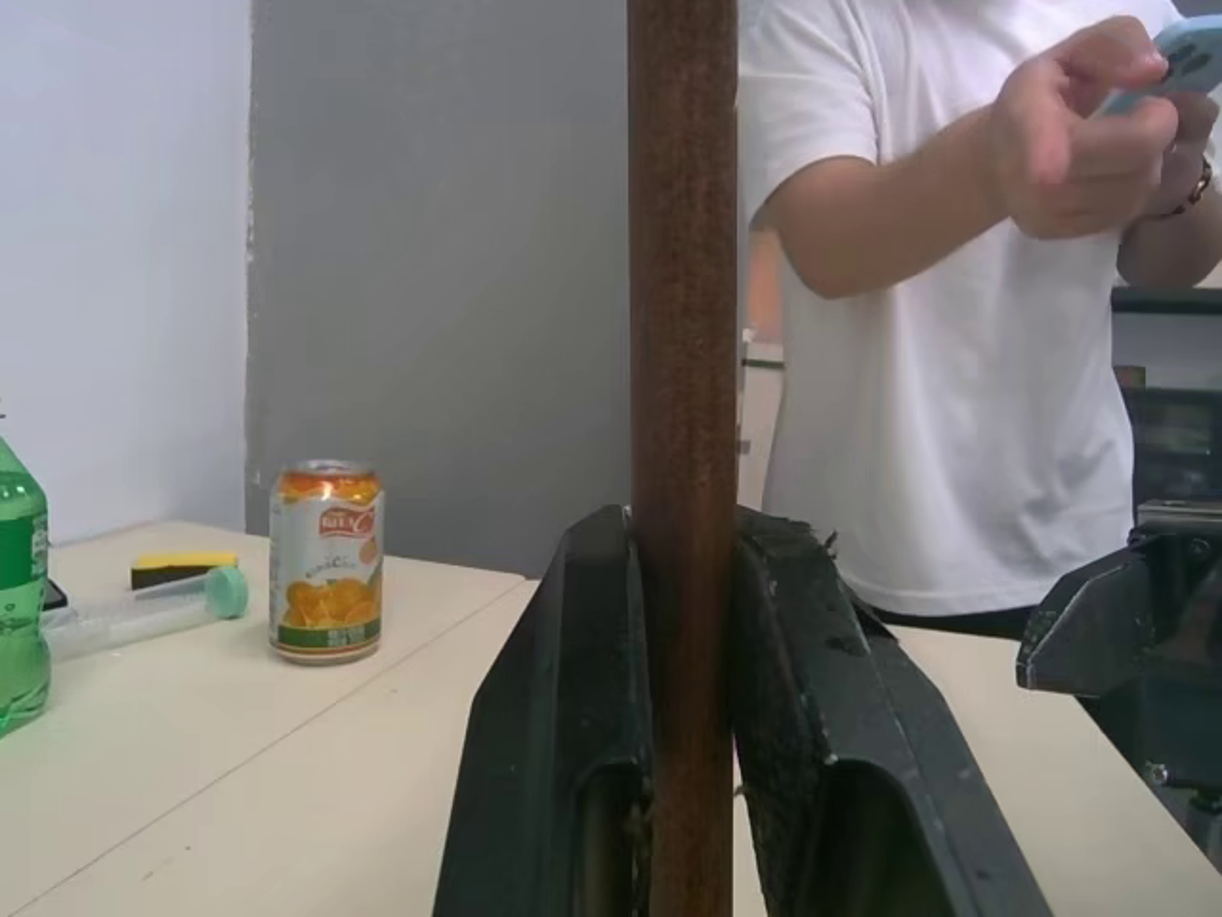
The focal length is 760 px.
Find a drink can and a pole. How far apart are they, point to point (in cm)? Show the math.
Drink can: at (329, 505), depth ≈ 41.5 cm
Pole: at (680, 39), depth ≈ 7.5 cm
Offset in the image plane ≈ 17.6 cm
Depth offset = 41.5 - 7.5 = 34.0 cm
Distance = sqrt(offset in the image plane^2 + depth offset^2) = sqrt(17.6^2 + 34.0^2) = 38.3 cm
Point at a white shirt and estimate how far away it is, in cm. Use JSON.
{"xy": [957, 438], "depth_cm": 62.5}
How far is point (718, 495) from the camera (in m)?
0.080
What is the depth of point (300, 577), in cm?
41.8
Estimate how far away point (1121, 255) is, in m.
0.616
